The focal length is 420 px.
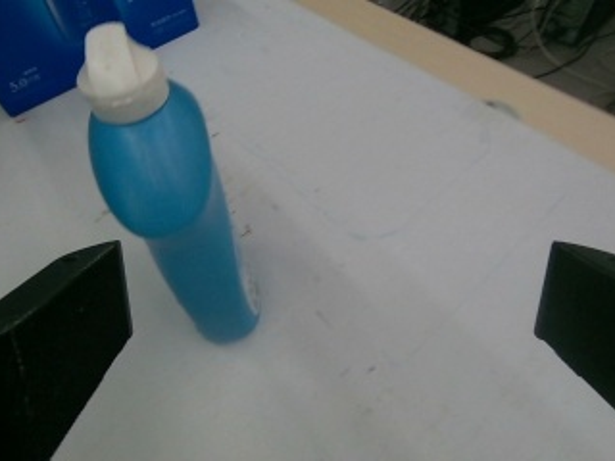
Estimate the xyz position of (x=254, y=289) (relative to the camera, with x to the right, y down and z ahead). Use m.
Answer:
(-0.037, 0.041, 0.294)

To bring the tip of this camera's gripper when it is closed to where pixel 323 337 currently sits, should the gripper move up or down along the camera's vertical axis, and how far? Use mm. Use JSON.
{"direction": "down", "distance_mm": 67}

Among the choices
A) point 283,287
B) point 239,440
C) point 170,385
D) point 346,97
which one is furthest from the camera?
point 346,97

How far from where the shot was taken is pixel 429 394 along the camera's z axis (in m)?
0.263

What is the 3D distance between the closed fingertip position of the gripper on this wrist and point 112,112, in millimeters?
101

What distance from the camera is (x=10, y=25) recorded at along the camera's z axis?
39.5 centimetres

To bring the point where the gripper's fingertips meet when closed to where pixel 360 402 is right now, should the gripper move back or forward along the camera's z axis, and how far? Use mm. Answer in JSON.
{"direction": "forward", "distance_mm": 150}

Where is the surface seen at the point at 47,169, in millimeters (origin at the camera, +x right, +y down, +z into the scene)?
(-254, -59, 397)

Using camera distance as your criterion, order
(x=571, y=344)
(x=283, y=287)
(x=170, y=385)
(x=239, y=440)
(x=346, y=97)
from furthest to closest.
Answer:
1. (x=346, y=97)
2. (x=283, y=287)
3. (x=170, y=385)
4. (x=239, y=440)
5. (x=571, y=344)

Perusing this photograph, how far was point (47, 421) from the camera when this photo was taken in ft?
0.213

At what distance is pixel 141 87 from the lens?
0.151 metres

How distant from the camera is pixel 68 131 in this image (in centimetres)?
42.6

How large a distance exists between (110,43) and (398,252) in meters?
0.239

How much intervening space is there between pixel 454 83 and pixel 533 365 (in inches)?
12.01

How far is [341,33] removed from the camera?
49.4 centimetres

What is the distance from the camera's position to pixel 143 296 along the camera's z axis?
1.028 ft

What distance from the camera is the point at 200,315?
0.249m

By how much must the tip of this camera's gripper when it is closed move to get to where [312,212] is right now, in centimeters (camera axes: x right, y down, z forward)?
(-0.1, -2.2, 23.7)

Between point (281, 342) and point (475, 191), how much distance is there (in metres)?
0.202

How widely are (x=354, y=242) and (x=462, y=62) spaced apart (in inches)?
11.18

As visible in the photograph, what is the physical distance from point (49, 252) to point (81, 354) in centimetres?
32.1

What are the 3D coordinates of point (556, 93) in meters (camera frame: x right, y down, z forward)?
(0.258, -0.142, 0.439)

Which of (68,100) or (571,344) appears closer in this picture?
(571,344)

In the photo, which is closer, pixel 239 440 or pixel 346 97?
pixel 239 440

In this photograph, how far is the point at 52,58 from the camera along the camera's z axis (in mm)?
435

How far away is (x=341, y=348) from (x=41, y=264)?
253 mm

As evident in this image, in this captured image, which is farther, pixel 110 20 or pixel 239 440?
pixel 110 20
